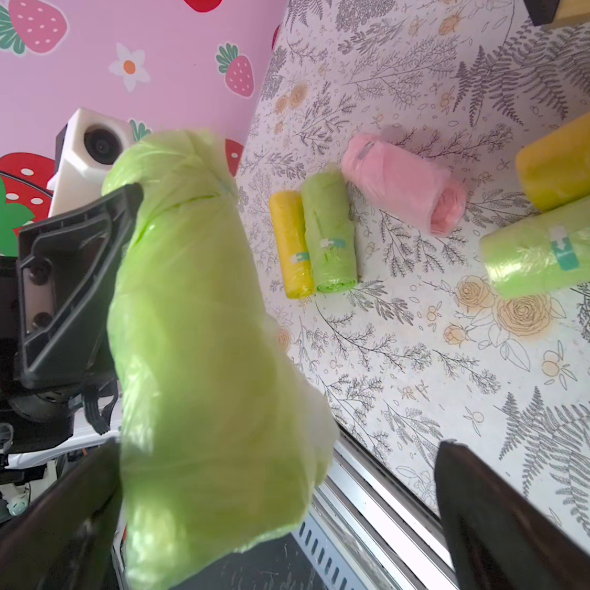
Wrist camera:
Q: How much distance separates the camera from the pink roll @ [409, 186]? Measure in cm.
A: The z-distance from the camera to the pink roll @ [409, 186] is 31.8 cm.
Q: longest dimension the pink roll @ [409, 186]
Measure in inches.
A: The physical length of the pink roll @ [409, 186] comes to roughly 5.4 in.
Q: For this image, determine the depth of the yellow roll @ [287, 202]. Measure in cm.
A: The distance between the lens and the yellow roll @ [287, 202] is 46.1 cm.
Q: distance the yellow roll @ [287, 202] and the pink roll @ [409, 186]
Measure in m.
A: The yellow roll @ [287, 202] and the pink roll @ [409, 186] sit about 0.178 m from each other.
